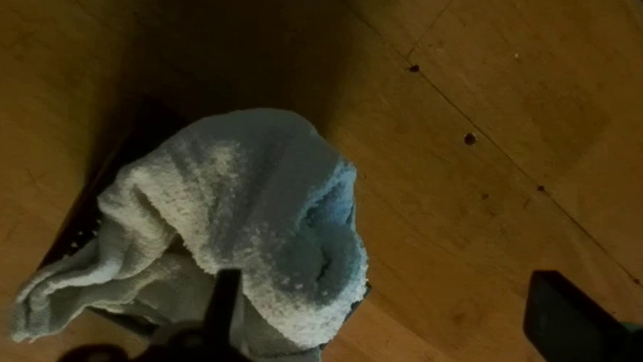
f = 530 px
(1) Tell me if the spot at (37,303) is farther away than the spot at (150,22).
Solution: no
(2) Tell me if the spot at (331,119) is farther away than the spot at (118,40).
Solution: yes
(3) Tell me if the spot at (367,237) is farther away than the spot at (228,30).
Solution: yes
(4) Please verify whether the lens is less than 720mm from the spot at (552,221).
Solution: yes
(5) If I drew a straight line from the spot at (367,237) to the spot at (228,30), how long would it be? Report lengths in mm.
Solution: 180mm
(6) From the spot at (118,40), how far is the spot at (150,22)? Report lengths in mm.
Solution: 22mm
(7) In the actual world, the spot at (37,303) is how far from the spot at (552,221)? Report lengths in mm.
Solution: 386mm
